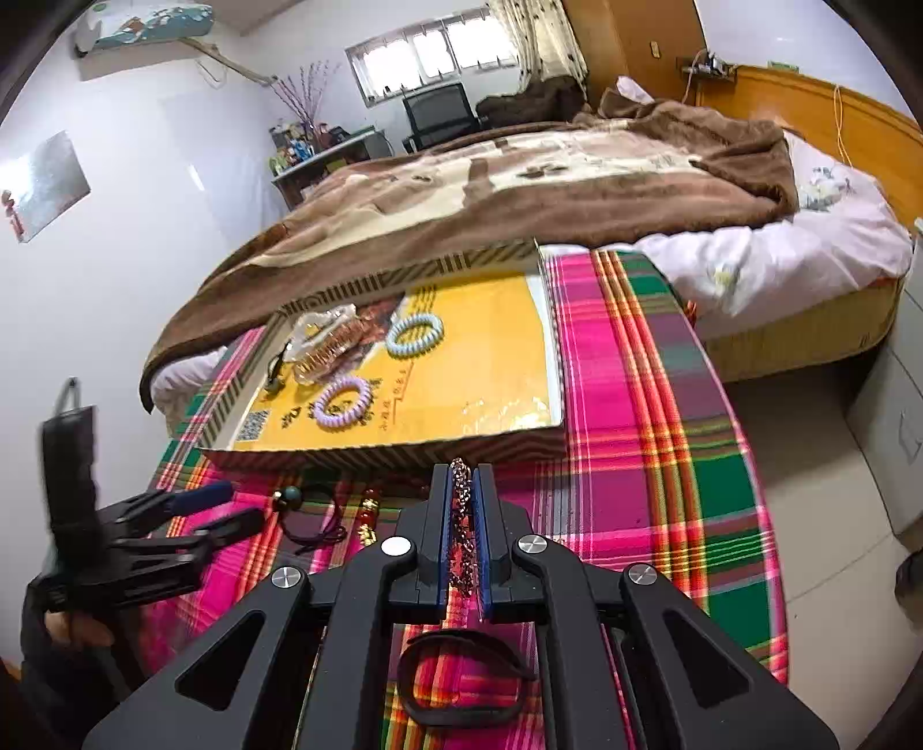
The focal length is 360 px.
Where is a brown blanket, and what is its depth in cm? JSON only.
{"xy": [671, 168], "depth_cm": 65.4}
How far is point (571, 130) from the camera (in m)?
1.216
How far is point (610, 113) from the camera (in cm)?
120.9
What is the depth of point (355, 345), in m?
0.347
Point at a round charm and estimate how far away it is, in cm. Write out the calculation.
Position in the image: (344, 383)
Edge pixels: (320, 425), (366, 380)
Span in pixels = √((366 - 320)² + (425 - 380)²) = 64 px
True span ≈ 5.4 cm
Distance = focal length × true span / span in pixels = 360 × 5.4 / 64 = 30.4 cm
